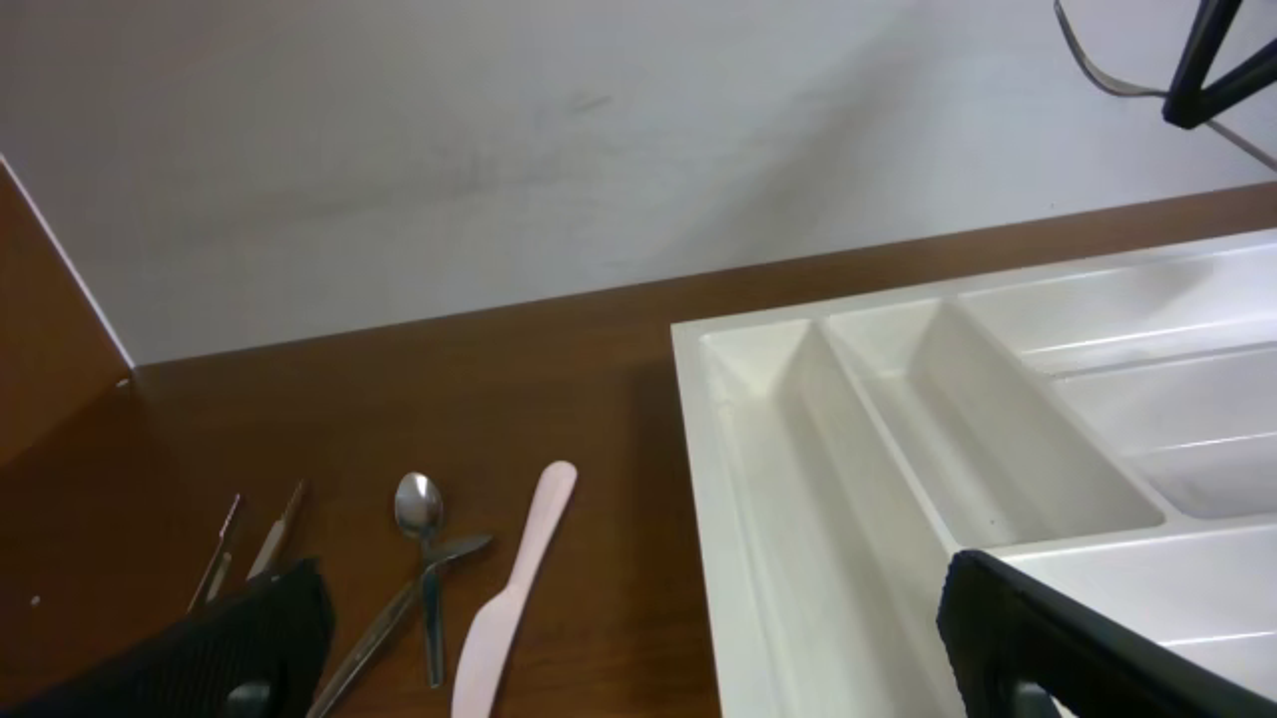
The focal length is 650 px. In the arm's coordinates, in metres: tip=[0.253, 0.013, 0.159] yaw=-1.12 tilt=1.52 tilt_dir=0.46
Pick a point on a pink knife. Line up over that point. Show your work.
Pink knife: pixel (489, 637)
Going straight down, the gripper lands: below the picture
Offset right in the picture ≈ -0.099 m
Offset up in the picture ≈ 0.132 m
Picture right, in the arm's axes = (cos(yaw), sin(yaw)) = (cos(-1.12), sin(-1.12)) = (0.436, -0.900)
Picture up, in the arm's axes = (-sin(yaw), cos(yaw)) = (0.900, 0.436)
Move = offset right × picture right + offset up × picture up = -0.099 × (0.436, -0.900) + 0.132 × (0.900, 0.436) = (0.076, 0.147) m
Goal = tip + move = (0.253, 0.013) + (0.076, 0.147) = (0.329, 0.160) m
Distance to move = √(0.076² + 0.147²) = 0.165 m
Lined up already (within 0.02 m)? 0.165 ≥ 0.02, so no
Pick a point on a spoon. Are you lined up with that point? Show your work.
Spoon: pixel (420, 501)
Going straight down, the gripper lands: below the picture
Offset right in the picture ≈ -0.153 m
Offset up in the picture ≈ 0.215 m
Picture right, in the arm's axes = (cos(yaw), sin(yaw)) = (cos(-1.12), sin(-1.12)) = (0.436, -0.900)
Picture up, in the arm's axes = (-sin(yaw), cos(yaw)) = (0.900, 0.436)
Move = offset right × picture right + offset up × picture up = -0.153 × (0.436, -0.900) + 0.215 × (0.900, 0.436) = (0.127, 0.231) m
Goal = tip + move = (0.253, 0.013) + (0.127, 0.231) = (0.380, 0.244) m
Distance to move = √(0.127² + 0.231²) = 0.264 m
Lined up (within 0.02 m)? 0.264 ≥ 0.02, so no
